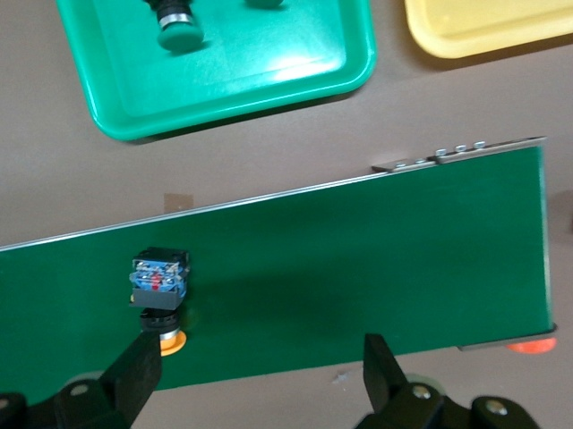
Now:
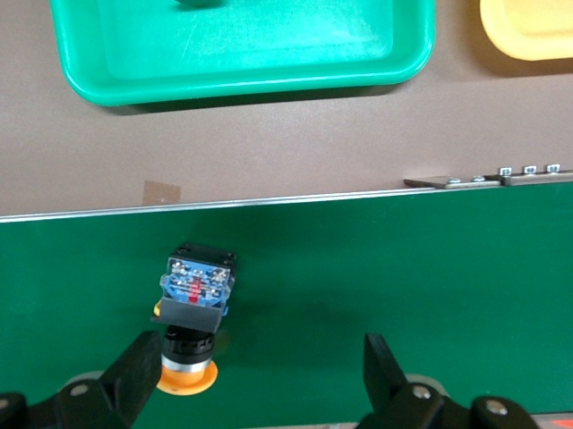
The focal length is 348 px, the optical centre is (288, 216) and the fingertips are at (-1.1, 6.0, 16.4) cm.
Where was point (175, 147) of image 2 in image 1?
[184, 164]
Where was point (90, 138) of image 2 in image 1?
[118, 165]
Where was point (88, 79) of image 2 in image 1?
[110, 121]
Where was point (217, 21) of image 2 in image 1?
[203, 60]
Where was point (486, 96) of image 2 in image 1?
[430, 88]
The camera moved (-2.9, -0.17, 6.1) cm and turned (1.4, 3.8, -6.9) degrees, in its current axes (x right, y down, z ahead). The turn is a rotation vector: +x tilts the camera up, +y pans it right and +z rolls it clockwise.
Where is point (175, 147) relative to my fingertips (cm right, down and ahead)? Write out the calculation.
Match in image 1: (184, 164)
Lens distortion: small
Corrected for the turn = (184, 164) rotated by (-1.4, -3.8, 6.9) degrees = (166, 158)
Parallax in y = 158 - 147 = 11 px
Pixels from centre = 158 - 216 = -58 px
Depth = (focal length · move down - pixels from centre · move ahead) / parallax = (348 · (-0.17) - (-58) · 6.1) / 11 = (-59.16 - (-353.8)) / 11 = 294.64 / 11 = 26.8 cm
Right of the camera = (x - centre x) · depth / focal length = (175 - 288) · 26.8 / 348 = -8.7 cm
Down from the camera = (y - centre y) · depth / focal length = (147 - 216) · 26.8 / 348 = -5.3 cm
From the fingertips = (right, down, depth) - fingertips = (-8.7, -5.3, 26.8) - (-1.1, 6.0, 16.4) = (-7.6, -11.3, 10.4) cm
Between the fingers? no
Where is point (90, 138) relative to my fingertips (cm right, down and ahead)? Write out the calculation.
Match in image 1: (118, 165)
Lens distortion: small, but the shift is too small to rely on once the turn is undone
Estimated depth ≈ 26.5 cm
Right of the camera ≈ -15.3 cm
Down from the camera ≈ -6.0 cm
From the fingertips = (right, down, depth) - fingertips = (-15.3, -6.0, 26.5) - (-1.1, 6.0, 16.4) = (-14.2, -12.0, 10.1) cm
Between the fingers? no
